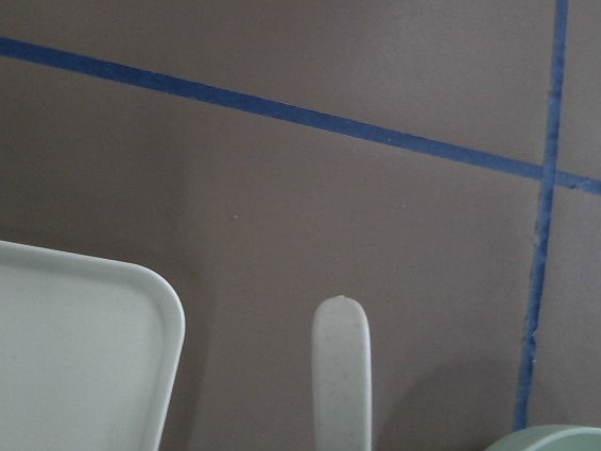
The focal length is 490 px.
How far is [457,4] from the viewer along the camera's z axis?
1.132 ft

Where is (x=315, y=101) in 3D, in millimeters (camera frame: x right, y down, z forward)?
(10, -78, 311)

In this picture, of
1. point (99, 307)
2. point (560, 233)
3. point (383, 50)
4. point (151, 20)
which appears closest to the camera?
point (99, 307)

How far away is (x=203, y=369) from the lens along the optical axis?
0.918 ft

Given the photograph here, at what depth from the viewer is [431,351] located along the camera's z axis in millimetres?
317

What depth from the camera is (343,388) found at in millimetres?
137

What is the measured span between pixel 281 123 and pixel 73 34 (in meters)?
0.126

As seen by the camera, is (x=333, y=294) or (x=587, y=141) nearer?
(x=333, y=294)

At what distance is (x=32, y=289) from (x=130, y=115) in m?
0.107

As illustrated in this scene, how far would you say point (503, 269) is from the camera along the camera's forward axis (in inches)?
13.26

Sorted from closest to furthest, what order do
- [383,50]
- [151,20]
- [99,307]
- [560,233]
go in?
[99,307] < [151,20] < [383,50] < [560,233]

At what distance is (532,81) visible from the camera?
35.6 centimetres

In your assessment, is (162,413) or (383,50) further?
(383,50)

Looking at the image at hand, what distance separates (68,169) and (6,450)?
14.6cm

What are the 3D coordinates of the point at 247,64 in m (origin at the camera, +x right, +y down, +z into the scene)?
(-0.032, -0.099, 0.302)

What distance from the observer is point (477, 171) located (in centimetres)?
33.8

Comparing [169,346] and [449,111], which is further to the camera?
[449,111]

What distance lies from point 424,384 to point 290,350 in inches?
3.59

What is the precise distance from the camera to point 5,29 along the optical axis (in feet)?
0.878

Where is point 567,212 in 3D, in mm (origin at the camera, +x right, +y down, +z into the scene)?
(193, -9, 355)

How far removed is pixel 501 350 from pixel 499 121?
0.159 m

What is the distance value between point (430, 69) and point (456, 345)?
0.186 meters

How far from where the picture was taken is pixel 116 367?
0.265 meters
